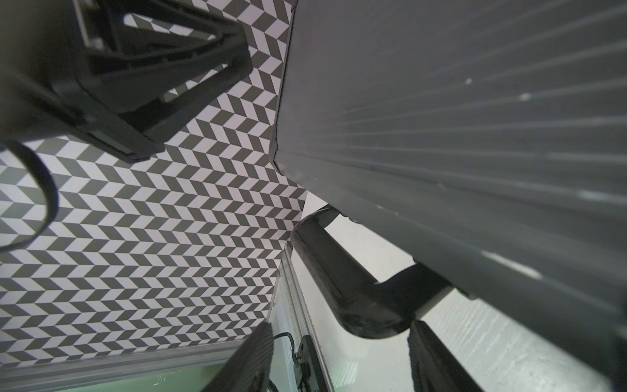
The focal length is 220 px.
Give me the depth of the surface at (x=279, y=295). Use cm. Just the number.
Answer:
49.8
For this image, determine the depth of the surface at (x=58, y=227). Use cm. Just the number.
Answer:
35.5
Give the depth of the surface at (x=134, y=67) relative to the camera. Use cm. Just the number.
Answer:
11.4
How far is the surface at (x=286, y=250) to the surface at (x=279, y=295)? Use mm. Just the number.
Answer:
100
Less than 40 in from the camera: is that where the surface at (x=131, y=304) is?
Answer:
yes
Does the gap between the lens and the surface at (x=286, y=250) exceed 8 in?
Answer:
yes
